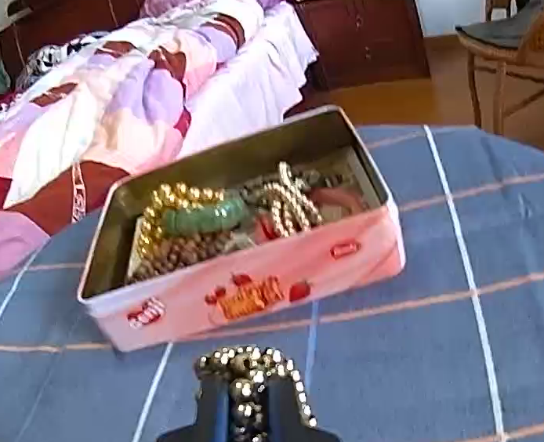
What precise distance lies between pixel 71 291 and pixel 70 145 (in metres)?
0.63

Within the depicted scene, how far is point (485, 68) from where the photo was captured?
132.5cm

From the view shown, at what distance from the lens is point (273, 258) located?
263 mm

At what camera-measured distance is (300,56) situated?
1.96 metres

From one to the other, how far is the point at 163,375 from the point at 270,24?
1764 mm

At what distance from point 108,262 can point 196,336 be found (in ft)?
0.30

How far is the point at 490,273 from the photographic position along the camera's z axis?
0.25 meters

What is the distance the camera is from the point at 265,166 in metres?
0.40

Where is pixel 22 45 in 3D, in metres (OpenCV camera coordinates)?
(-1.554, -1.163, 2.624)

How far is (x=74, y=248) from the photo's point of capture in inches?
16.20

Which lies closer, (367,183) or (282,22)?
(367,183)

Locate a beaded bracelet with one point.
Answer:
(251, 399)

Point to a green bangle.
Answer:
(211,215)

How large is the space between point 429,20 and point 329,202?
2.27 metres

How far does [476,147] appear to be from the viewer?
0.34 meters

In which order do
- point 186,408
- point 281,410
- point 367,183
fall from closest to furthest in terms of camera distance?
point 281,410
point 186,408
point 367,183

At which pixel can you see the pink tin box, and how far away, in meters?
(255,285), 0.272 meters

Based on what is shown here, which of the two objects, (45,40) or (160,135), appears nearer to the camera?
(160,135)

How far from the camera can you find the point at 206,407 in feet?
0.32

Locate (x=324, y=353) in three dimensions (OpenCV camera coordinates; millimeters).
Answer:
(29, 69, 247)
